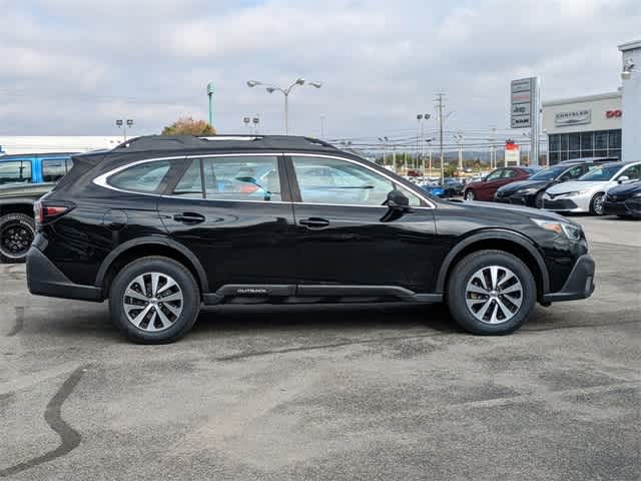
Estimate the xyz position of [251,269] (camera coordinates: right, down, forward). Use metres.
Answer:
(-0.57, 0.24, 6.33)

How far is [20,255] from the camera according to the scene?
12.1 m

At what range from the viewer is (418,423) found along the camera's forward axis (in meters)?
4.36

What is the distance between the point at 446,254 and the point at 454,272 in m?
0.17

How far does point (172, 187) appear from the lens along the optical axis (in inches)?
253

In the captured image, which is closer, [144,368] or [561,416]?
[561,416]

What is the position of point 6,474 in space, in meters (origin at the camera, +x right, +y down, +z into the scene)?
(-1.53, 1.14, 3.69)

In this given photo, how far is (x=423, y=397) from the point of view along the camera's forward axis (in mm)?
4840

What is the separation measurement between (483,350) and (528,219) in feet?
4.22

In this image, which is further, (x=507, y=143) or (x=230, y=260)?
(x=507, y=143)

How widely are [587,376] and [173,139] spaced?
155 inches

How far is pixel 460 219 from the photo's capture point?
6461 millimetres

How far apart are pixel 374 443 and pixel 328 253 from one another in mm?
2497

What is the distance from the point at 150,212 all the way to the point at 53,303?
8.81ft

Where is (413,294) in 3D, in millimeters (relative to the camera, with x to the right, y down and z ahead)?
(789, 456, 6461)

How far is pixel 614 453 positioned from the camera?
390cm

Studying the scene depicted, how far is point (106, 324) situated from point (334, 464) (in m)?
4.02

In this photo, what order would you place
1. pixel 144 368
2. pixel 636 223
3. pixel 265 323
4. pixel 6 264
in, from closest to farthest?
1. pixel 144 368
2. pixel 265 323
3. pixel 6 264
4. pixel 636 223

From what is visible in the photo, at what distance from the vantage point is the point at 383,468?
12.2ft

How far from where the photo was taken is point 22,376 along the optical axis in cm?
543

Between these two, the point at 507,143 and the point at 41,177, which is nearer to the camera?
the point at 41,177

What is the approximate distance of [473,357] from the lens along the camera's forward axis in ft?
19.1

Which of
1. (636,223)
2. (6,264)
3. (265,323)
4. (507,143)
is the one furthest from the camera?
(507,143)
